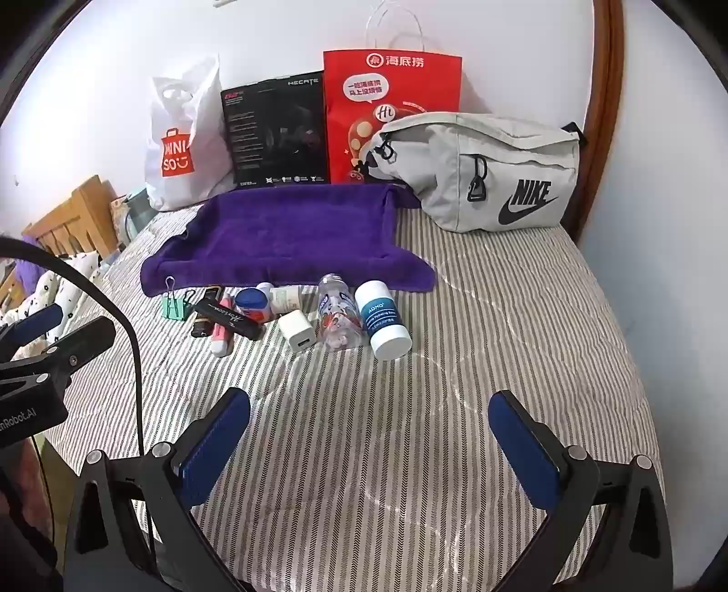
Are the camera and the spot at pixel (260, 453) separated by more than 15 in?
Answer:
No
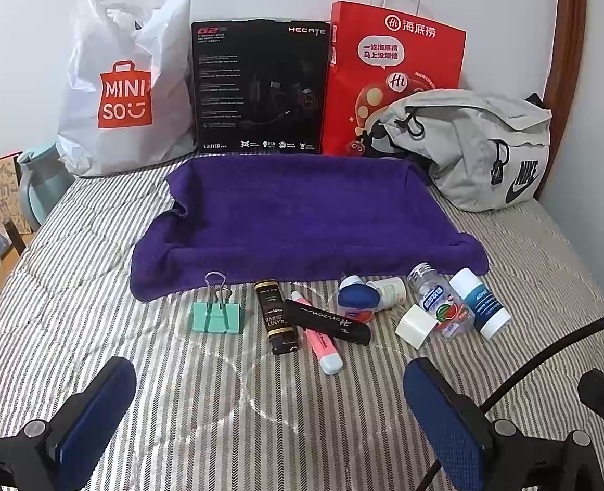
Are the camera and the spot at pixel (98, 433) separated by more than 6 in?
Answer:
No
